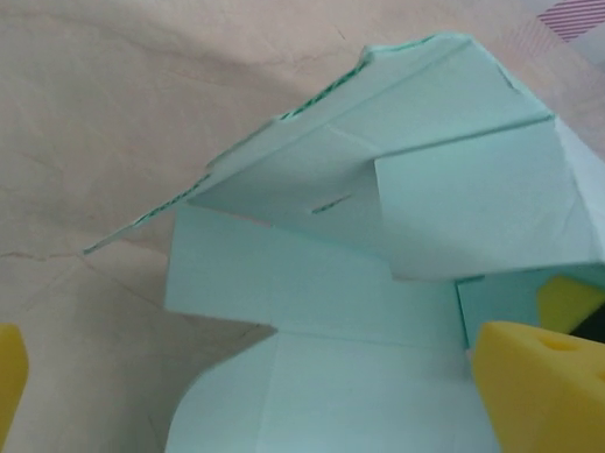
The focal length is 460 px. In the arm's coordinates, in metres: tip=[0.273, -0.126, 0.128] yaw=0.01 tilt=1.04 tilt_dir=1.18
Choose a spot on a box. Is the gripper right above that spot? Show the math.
Box: at (403, 175)
Spot straight below the gripper: (84, 373)
Error right in the picture: about 0.041 m
Error up in the picture: about 0.045 m
Picture right, in the arm's axes = (cos(yaw), sin(yaw)) = (cos(0.01), sin(0.01)) = (1.000, 0.010)
Picture up, in the arm's axes = (-sin(yaw), cos(yaw)) = (-0.010, 1.000)
Move = error right * picture right + error up * picture up = 0.041 * (1.000, 0.010) + 0.045 * (-0.010, 1.000) = (0.041, 0.045) m
Target = tip + move = (0.273, -0.126) + (0.041, 0.045) = (0.314, -0.081) m
Distance to move = sqrt(0.041^2 + 0.045^2) = 0.061 m
Lined up (within 0.02 m)? 0.061 >= 0.02, so no
